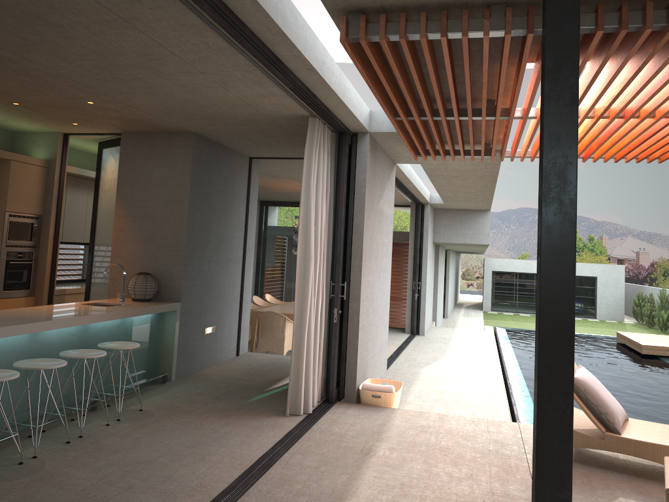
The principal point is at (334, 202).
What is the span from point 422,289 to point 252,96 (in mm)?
9992

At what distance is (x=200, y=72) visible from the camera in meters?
4.61

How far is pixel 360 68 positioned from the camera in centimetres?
368

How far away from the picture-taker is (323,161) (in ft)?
20.0

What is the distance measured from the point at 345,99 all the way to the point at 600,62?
2430 mm

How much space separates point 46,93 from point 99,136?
2.18 meters

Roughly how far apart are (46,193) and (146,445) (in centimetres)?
419

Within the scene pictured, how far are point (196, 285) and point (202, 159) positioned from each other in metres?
1.59

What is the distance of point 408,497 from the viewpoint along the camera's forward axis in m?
3.86

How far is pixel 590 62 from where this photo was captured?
369 centimetres

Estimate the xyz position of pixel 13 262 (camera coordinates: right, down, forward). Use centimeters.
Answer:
(-385, 72, 693)

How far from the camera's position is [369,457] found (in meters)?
4.59

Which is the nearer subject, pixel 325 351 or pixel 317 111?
pixel 317 111

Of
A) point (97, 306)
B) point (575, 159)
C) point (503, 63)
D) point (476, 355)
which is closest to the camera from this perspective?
point (575, 159)

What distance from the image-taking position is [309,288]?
5694 mm

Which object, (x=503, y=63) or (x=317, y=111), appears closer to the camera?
(x=503, y=63)

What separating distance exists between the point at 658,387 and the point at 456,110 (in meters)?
7.51

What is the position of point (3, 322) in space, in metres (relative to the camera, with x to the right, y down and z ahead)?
(-2.58, 0.94, 4.50)

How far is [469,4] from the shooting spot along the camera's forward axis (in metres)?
3.12

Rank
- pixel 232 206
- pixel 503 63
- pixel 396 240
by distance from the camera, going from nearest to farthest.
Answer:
pixel 503 63 < pixel 232 206 < pixel 396 240

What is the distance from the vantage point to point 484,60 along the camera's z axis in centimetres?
342

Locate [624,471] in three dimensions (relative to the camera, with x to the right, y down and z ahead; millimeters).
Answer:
(2294, 2129, 4570)

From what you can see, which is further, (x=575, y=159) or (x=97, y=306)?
(x=97, y=306)
